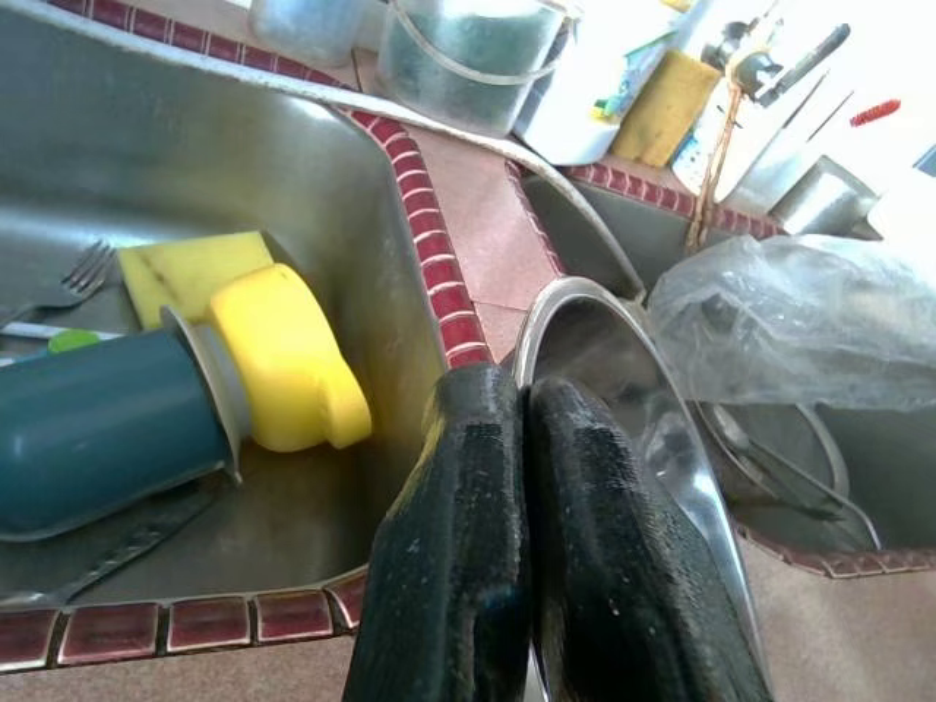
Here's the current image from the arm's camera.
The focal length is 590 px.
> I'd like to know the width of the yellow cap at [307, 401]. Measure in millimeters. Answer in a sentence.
The breadth of the yellow cap at [307, 401] is about 49 millimeters.
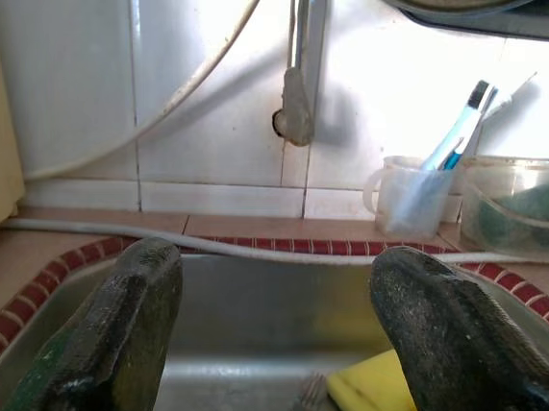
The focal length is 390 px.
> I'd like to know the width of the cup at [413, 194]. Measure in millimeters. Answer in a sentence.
The breadth of the cup at [413, 194] is about 86 millimeters.
